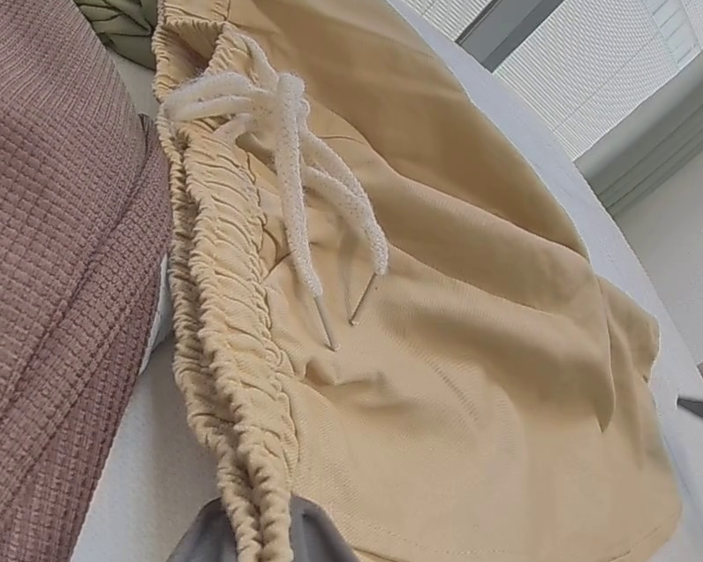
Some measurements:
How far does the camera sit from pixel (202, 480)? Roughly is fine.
Roughly 4 in.
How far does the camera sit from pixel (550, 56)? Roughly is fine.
Roughly 58 in.
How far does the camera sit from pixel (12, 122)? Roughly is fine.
Roughly 3 in.
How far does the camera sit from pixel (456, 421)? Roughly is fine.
Roughly 7 in.
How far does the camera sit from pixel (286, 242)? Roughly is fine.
Roughly 6 in.
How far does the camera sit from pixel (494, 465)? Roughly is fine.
Roughly 7 in.
